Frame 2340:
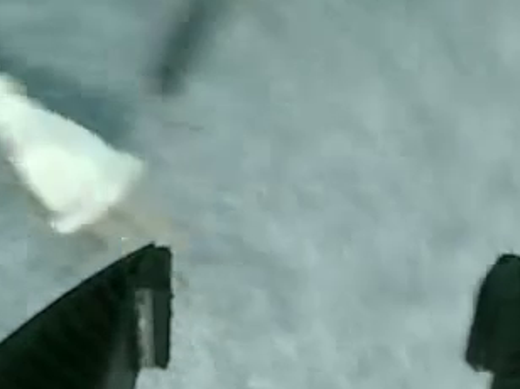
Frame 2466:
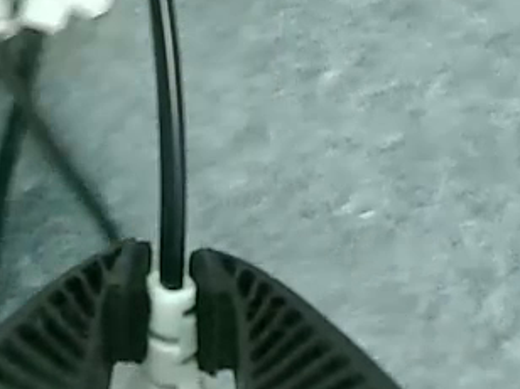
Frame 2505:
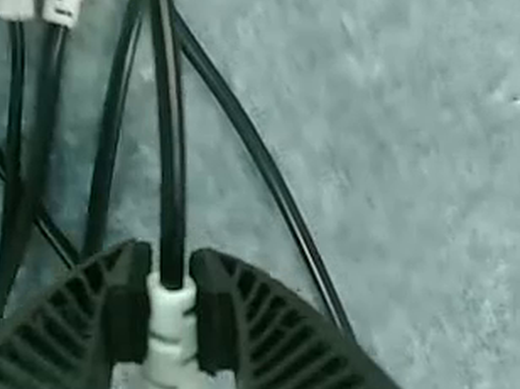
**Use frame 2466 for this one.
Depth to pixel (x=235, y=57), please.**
20.5 centimetres.

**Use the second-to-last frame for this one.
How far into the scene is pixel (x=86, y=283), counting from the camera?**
About 11.4 centimetres from the camera.

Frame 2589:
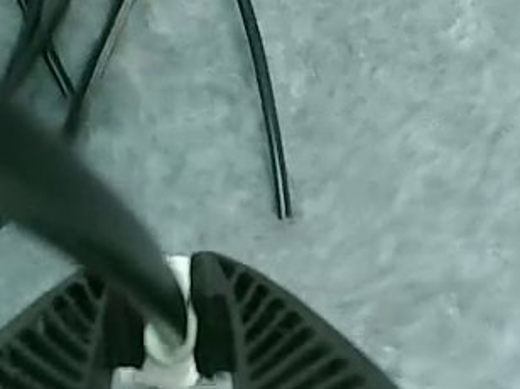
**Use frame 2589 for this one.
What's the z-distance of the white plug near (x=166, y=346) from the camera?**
Estimated at 12.5 centimetres.

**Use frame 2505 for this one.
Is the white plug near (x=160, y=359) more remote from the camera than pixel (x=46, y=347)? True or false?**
True

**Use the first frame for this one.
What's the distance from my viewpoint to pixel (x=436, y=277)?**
About 18.5 centimetres from the camera.

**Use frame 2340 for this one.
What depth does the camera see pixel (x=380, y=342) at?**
19.4 centimetres from the camera.

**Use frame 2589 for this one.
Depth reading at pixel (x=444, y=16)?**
Roughly 22.3 centimetres from the viewpoint.

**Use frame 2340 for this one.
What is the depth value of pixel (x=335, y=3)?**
Somewhere near 15.3 centimetres.

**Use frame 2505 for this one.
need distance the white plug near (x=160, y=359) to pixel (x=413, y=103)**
Around 9.5 centimetres, point to point.

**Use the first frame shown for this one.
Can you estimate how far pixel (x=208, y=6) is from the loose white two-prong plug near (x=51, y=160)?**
Approximately 4.6 centimetres.

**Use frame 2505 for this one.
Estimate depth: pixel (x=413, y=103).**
Somewhere near 18.7 centimetres.

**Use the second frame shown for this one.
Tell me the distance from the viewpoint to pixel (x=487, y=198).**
19.3 centimetres.

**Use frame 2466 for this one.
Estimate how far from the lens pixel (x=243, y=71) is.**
Roughly 20.5 centimetres from the viewpoint.

